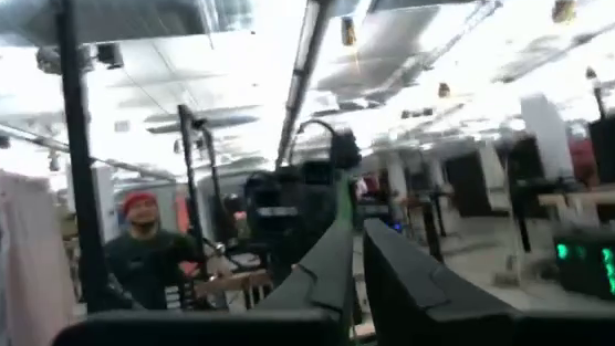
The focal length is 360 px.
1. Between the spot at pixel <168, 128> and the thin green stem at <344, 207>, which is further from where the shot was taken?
I think the spot at pixel <168, 128>.
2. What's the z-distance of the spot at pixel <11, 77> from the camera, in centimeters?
About 310.4 cm from the camera.
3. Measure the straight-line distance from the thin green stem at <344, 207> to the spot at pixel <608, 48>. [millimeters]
roughly 4795 mm
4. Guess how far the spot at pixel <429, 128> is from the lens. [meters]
I'd say 4.670 m.
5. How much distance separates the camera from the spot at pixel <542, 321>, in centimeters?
Roughly 3.4 cm.
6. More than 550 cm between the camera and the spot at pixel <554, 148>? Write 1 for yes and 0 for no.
0
